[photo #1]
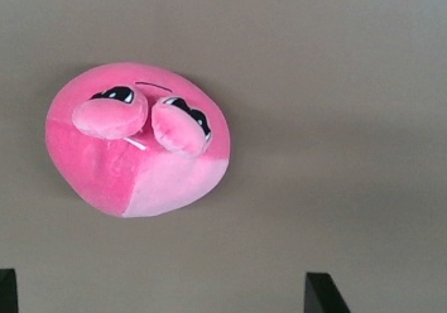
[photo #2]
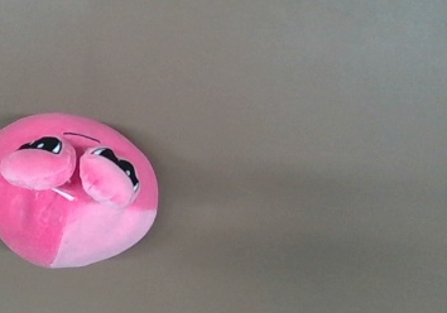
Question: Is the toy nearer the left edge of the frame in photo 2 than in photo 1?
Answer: Yes.

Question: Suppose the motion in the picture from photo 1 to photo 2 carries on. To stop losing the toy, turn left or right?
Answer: Left.

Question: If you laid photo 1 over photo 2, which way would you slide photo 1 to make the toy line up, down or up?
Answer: Down.

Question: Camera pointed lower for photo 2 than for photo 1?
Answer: No.

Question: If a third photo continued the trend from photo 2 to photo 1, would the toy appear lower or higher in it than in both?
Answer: Higher.

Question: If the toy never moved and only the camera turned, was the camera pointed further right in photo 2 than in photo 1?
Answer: Yes.

